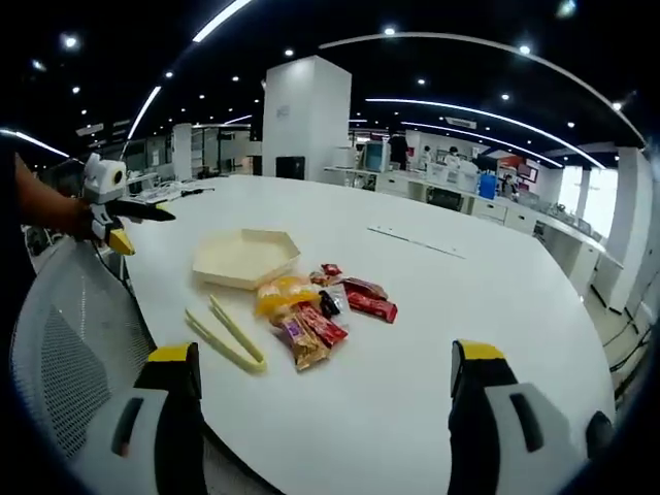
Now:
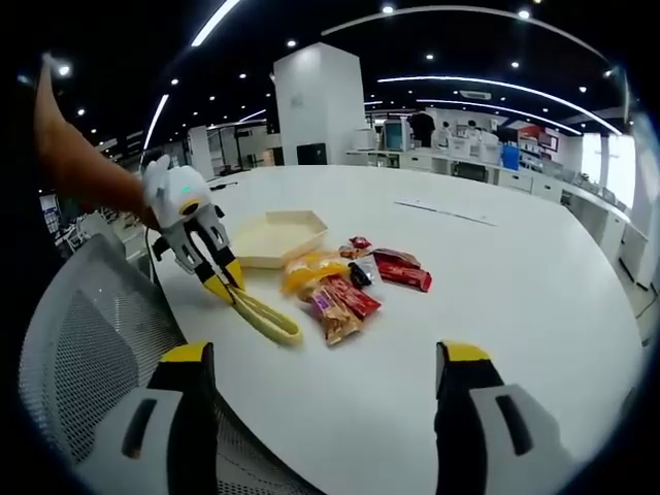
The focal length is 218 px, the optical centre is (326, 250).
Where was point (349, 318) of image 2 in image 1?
[317, 346]
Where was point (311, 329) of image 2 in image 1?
[281, 354]
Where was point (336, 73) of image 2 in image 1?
[326, 88]
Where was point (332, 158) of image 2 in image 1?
[310, 172]
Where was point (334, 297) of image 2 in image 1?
[304, 325]
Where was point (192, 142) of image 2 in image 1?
[175, 139]
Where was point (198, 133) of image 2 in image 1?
[182, 130]
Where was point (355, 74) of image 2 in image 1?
[344, 91]
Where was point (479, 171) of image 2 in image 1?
[454, 198]
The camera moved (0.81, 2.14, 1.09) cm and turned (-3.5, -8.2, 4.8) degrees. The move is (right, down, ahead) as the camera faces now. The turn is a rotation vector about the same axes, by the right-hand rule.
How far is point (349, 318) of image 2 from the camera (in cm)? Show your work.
Same point in image 1: (317, 346)
Lens distortion: too large to triangulate
Estimated depth ≈ 22.1 cm
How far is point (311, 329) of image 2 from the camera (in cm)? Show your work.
Same point in image 1: (281, 354)
Lens distortion: too large to triangulate
Estimated depth ≈ 23.0 cm
